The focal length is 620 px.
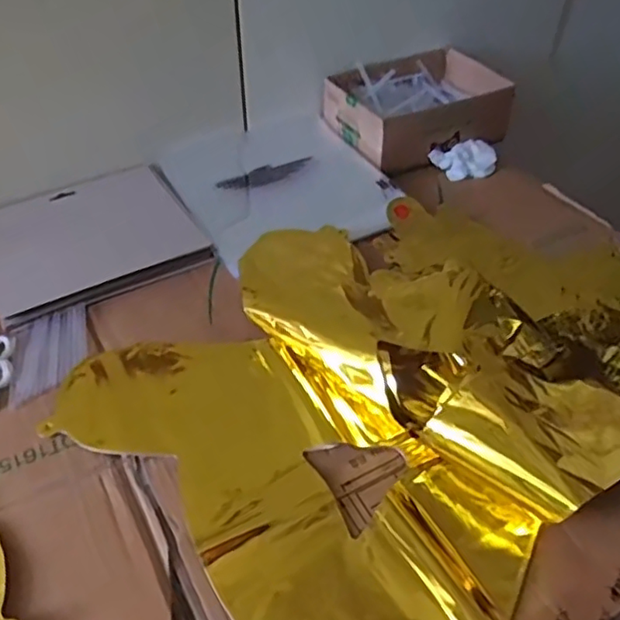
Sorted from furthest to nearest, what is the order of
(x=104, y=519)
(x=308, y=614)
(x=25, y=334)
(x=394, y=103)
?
(x=394, y=103) → (x=25, y=334) → (x=104, y=519) → (x=308, y=614)

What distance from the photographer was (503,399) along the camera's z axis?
422mm

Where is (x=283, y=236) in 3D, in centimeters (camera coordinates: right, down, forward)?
(-2.6, -7.1, 60.6)

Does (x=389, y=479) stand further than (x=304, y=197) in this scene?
No

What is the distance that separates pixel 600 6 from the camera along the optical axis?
1386 millimetres

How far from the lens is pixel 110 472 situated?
1.440 feet

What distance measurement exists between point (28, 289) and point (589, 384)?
1.805 feet

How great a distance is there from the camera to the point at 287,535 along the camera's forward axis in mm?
409

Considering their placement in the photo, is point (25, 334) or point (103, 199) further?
point (103, 199)

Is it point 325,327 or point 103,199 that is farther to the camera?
point 103,199

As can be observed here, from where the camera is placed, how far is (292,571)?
393 mm

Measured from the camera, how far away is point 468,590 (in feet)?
1.256

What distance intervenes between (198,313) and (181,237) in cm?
16.7

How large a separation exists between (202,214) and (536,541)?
1.613 ft

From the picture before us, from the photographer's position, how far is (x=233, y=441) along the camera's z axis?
456 mm

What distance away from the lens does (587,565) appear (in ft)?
1.335

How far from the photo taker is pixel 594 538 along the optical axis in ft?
1.371

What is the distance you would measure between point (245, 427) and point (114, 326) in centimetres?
16.8

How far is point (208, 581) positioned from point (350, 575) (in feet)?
0.296

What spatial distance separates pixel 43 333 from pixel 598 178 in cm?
131.9

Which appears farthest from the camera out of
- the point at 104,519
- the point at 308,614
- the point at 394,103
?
the point at 394,103

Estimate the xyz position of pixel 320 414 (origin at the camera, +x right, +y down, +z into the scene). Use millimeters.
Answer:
(8, 79, 470)

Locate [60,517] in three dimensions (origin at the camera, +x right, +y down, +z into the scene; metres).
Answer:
(-0.167, 0.139, 0.412)
